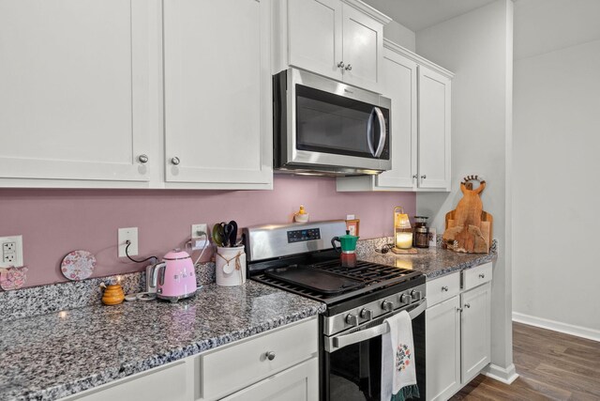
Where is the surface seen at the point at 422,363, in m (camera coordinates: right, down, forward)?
(0.64, 0.85, 1.82)

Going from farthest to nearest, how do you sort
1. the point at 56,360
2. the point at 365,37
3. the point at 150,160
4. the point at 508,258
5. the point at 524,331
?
1. the point at 524,331
2. the point at 508,258
3. the point at 365,37
4. the point at 150,160
5. the point at 56,360

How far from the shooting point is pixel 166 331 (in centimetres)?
106

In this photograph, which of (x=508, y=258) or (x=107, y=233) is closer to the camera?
(x=107, y=233)

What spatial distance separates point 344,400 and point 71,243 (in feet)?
3.93

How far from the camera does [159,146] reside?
4.03 ft

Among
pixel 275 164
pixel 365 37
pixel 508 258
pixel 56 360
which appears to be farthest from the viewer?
pixel 508 258

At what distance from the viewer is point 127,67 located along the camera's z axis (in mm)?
1149

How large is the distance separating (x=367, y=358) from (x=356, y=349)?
0.10m

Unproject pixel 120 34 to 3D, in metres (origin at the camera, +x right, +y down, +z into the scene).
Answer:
(-0.58, -0.54, 1.13)

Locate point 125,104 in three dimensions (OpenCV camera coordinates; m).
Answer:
(-0.57, -0.31, 1.15)

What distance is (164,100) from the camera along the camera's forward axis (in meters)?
1.23

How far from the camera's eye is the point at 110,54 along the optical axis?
1.11m

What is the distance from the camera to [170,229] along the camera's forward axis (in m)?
1.55

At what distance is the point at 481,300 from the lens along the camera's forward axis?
2.36 m

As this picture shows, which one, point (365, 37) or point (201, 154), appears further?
point (365, 37)

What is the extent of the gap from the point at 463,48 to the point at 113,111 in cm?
257

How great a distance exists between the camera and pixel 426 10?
2.60 m

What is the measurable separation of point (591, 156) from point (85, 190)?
3.93 m

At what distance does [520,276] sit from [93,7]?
13.5 ft

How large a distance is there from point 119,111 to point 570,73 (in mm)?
3872

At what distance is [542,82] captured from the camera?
3441 mm

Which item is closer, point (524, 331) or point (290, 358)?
point (290, 358)
